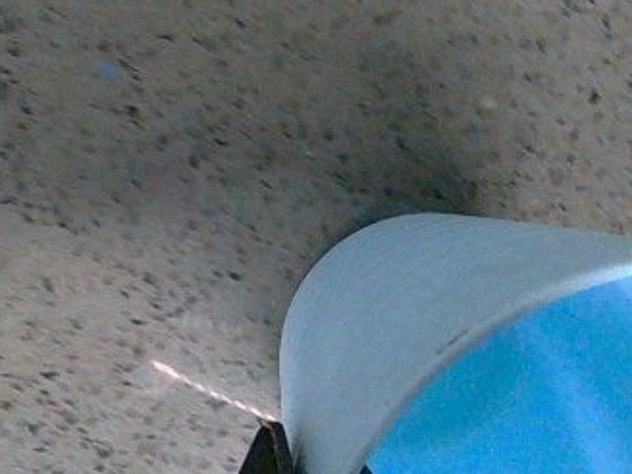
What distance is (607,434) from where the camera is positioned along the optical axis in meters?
0.144

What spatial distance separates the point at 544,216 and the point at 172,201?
0.085 metres

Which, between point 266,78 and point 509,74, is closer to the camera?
point 266,78

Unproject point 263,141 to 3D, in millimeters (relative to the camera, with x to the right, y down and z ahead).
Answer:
(-11, -19, 157)

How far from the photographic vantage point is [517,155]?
17.8cm

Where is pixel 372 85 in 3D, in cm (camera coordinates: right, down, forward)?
(1.1, -3.1, 16.4)

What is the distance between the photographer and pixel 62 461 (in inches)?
5.82

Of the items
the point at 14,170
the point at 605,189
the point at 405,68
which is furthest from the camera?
the point at 605,189

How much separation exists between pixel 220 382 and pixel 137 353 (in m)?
0.019

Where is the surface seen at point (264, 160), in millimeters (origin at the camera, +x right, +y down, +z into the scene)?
(-11, -15, 157)

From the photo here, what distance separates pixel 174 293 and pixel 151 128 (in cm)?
3.3

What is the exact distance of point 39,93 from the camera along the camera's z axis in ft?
0.459

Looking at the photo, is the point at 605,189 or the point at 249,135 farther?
the point at 605,189

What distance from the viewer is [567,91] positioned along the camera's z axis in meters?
0.181

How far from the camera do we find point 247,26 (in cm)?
15.3

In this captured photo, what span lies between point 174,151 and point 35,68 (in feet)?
0.098

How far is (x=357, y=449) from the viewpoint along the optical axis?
75 mm

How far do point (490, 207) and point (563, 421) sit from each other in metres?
0.049

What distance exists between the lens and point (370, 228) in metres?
0.161

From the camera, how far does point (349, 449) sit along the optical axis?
0.076 meters

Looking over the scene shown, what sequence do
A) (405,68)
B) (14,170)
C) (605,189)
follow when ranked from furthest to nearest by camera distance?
(605,189)
(405,68)
(14,170)
